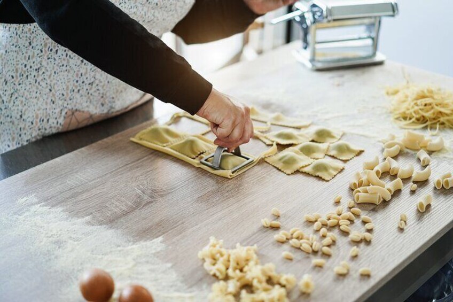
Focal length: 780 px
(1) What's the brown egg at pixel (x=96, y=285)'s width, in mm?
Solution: The brown egg at pixel (x=96, y=285): about 44 mm.
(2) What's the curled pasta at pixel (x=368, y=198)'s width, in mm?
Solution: The curled pasta at pixel (x=368, y=198): about 14 mm.
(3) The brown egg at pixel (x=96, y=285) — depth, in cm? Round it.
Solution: Looks like 95 cm.
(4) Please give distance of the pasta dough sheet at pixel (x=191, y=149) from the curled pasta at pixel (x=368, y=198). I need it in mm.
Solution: Best guess: 305 mm.
